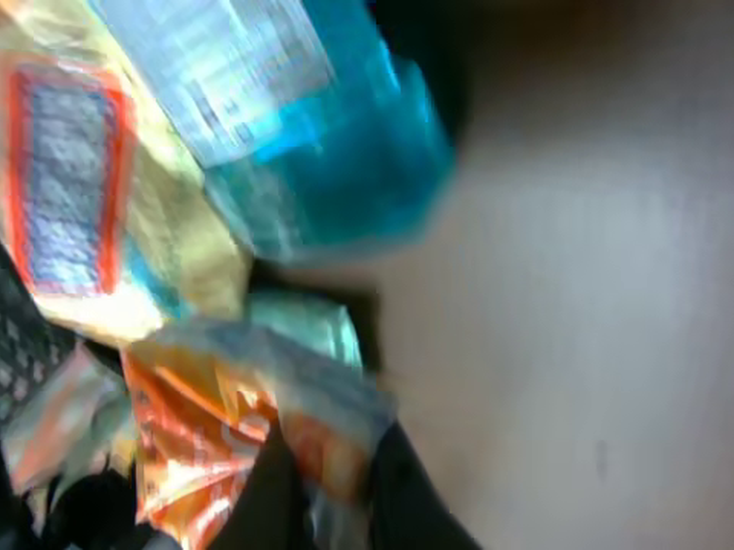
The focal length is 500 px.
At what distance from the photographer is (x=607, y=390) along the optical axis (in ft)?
0.568

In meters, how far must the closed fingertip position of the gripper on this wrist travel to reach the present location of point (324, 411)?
0.016

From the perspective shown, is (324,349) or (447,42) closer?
(447,42)

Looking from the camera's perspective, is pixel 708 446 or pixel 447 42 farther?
pixel 708 446

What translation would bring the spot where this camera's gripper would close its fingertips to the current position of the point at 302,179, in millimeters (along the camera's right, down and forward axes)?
(-8, -58, 28)

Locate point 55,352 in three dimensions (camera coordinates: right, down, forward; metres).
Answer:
(-0.312, 0.078, 0.470)

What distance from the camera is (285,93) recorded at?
110 mm

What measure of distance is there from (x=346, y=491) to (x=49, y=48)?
159 mm

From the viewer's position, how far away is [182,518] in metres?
0.104

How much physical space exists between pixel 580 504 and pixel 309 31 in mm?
231

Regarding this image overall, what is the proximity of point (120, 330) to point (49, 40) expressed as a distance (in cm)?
11.0

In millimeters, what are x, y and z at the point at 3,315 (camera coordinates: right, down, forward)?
(-313, 35, 399)

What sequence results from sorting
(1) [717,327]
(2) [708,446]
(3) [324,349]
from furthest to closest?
(3) [324,349], (2) [708,446], (1) [717,327]

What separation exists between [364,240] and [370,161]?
0.022 meters

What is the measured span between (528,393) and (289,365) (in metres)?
0.133

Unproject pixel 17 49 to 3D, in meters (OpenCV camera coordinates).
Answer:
(-0.111, -0.072, 0.147)

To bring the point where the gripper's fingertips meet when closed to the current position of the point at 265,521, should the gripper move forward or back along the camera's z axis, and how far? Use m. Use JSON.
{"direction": "back", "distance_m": 0.036}

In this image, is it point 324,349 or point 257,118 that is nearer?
point 257,118

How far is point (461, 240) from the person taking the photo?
0.530 ft

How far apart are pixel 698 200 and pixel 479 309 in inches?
3.04

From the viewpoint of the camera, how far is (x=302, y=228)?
0.429 ft

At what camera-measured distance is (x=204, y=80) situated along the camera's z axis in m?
0.111

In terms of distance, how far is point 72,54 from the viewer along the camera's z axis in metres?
0.147

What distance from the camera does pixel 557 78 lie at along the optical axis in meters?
0.113

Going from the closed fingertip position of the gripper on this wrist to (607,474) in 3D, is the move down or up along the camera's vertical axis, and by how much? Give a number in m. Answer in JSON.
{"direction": "down", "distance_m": 0.045}

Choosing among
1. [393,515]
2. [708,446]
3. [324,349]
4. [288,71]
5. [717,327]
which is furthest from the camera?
[324,349]

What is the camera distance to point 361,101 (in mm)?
111
